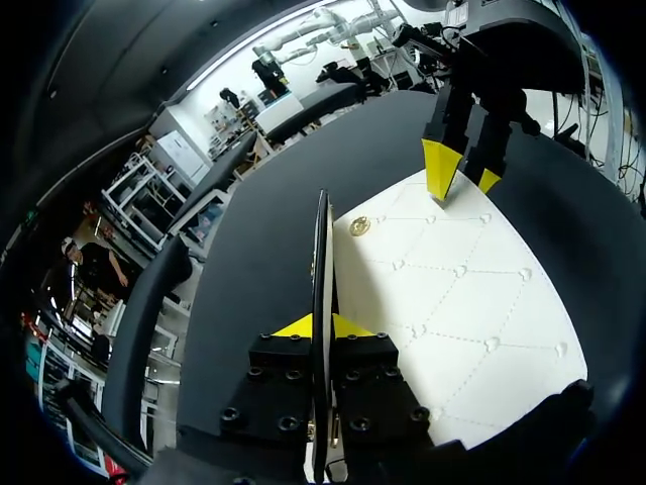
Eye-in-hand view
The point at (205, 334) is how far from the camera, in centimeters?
28.3 cm.
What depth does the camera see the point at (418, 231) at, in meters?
0.145 m.
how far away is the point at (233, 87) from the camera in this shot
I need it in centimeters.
396.4 cm.
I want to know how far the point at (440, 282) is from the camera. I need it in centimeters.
11.1 cm.
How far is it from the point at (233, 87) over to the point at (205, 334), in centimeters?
576.8 cm.
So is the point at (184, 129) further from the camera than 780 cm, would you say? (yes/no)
No.
